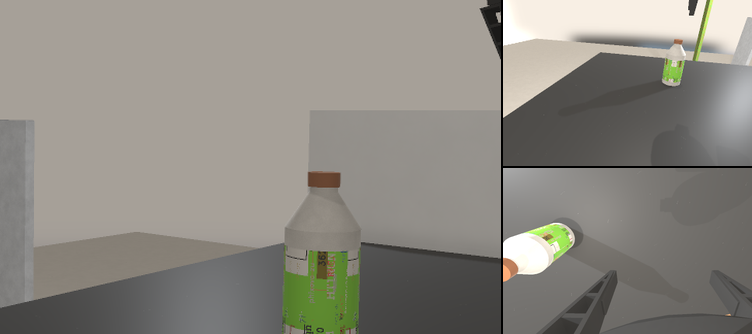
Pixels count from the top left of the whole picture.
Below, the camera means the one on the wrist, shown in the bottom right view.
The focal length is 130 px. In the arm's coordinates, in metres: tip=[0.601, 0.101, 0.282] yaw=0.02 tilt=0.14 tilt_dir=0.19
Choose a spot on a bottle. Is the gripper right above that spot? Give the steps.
Bottle: at (533, 250)
Spot straight below the gripper: (639, 221)
Offset right in the picture ≈ -0.174 m
Offset up in the picture ≈ -0.018 m
Picture right, in the arm's axes = (cos(yaw), sin(yaw)) = (cos(0.02), sin(0.02)) = (1.000, 0.020)
Picture up, in the arm's axes = (-sin(yaw), cos(yaw)) = (-0.020, 1.000)
Move = offset right × picture right + offset up × picture up = -0.174 × (1.000, 0.020) + (-0.018) × (-0.020, 1.000) = (-0.174, -0.021) m
New position = tip + move = (0.601, 0.101) + (-0.174, -0.021) = (0.427, 0.080) m
Length of the move = √((-0.174)² + (-0.021)²) = 0.175 m
Lined up (within 0.02 m)? 0.175 ≥ 0.02, so no
